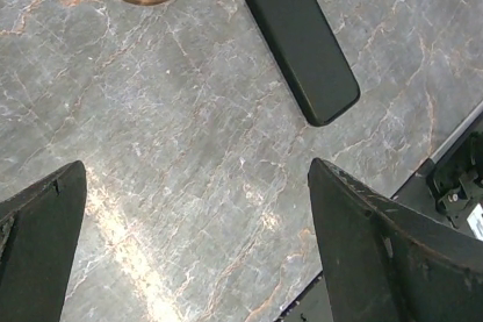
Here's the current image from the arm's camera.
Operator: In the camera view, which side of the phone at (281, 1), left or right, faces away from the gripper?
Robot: right
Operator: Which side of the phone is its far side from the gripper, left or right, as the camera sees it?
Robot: right
